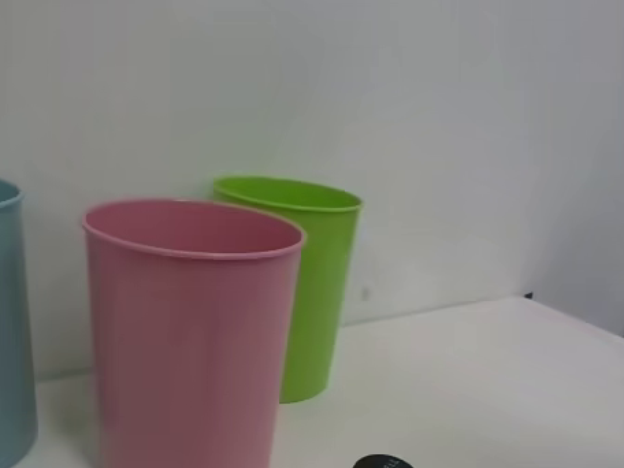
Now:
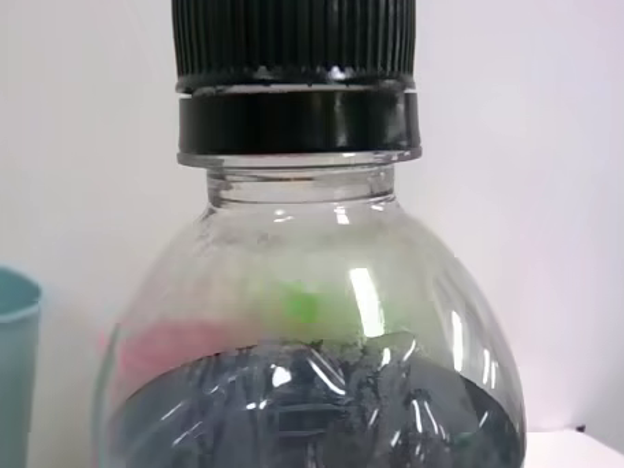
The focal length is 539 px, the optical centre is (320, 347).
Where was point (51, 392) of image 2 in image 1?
[37, 281]
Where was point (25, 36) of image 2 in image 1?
out of view
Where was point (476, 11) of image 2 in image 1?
out of view
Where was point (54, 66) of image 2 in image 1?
out of view
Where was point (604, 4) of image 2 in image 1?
out of view
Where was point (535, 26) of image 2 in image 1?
out of view
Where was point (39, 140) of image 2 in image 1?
out of view
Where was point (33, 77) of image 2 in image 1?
out of view
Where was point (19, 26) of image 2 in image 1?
out of view
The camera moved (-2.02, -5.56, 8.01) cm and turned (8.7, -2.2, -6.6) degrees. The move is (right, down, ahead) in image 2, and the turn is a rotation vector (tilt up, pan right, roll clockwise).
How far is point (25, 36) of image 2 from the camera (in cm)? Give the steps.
In image 1: out of view, so can't triangulate
Estimated depth ≈ 38.2 cm
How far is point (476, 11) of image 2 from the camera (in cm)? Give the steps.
In image 1: out of view, so can't triangulate
Estimated depth ≈ 54.2 cm
